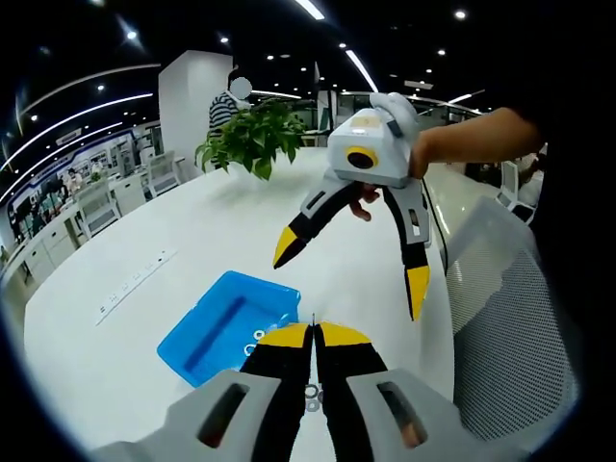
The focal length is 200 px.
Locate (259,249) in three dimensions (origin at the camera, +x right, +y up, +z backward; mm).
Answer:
(-113, -37, -420)

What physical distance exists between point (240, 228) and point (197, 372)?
373mm

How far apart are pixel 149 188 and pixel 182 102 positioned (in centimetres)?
141.9

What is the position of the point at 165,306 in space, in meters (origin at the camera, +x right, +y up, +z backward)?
(-0.259, -0.130, -0.270)

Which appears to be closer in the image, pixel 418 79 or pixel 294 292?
pixel 294 292

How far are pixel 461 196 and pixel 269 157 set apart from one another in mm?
3585

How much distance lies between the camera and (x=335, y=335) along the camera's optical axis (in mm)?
91

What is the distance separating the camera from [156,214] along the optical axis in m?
0.623

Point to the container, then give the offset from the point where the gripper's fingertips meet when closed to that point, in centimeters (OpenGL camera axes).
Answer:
[218,328], offset (-13.9, -7.9, -12.9)

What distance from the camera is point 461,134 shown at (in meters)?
0.192

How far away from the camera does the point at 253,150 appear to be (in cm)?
60.8

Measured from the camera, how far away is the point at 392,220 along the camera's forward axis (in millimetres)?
511

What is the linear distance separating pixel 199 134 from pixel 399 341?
3196 mm

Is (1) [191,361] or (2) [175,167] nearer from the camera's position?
(1) [191,361]

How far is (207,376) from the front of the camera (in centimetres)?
17.9

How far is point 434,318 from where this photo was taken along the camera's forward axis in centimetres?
24.7

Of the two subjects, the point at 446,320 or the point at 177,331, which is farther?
the point at 446,320

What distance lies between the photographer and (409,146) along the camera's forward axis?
0.159m
